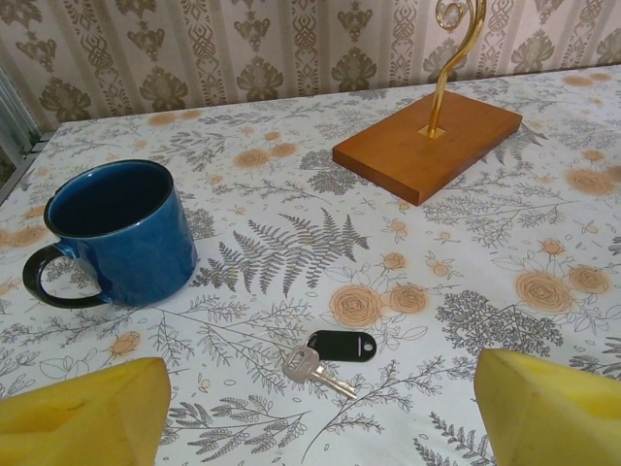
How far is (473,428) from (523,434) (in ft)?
0.59

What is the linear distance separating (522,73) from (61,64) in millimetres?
688

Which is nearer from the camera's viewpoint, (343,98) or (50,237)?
(50,237)

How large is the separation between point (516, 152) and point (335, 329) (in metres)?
0.31

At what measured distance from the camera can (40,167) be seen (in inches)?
18.29

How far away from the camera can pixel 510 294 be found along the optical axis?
0.963 feet

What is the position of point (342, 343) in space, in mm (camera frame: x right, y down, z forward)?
(20, 78, 269)

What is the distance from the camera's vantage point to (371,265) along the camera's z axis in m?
0.32

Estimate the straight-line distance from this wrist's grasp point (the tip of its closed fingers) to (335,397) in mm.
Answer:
167

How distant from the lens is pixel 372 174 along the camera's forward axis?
1.313 ft

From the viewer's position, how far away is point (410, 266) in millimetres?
319

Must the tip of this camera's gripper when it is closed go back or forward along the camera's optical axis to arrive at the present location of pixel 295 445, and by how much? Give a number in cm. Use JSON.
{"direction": "forward", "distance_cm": 13.1}

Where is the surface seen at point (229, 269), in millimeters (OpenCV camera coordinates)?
(-73, 31, 328)

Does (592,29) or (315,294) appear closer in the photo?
(315,294)

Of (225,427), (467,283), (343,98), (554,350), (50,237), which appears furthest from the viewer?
(343,98)

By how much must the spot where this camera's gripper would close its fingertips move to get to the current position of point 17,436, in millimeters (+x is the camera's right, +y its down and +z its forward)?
(-50, -1, -32)

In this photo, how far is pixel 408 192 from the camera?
1.224 feet

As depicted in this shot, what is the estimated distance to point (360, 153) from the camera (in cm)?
41.6

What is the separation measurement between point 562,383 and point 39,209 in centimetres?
48.0

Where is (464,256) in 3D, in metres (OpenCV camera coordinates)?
(0.129, 0.020, 0.324)

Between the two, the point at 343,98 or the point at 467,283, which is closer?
the point at 467,283

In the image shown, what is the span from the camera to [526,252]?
0.32 m

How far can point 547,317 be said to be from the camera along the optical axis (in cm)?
27.7

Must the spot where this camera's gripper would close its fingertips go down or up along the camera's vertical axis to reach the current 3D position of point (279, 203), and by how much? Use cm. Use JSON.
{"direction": "up", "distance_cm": 6.5}

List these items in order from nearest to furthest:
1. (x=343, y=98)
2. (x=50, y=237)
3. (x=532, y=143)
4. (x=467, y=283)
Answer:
(x=467, y=283) → (x=50, y=237) → (x=532, y=143) → (x=343, y=98)

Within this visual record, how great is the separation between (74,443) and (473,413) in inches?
9.20

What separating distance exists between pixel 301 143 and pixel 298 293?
0.757 ft
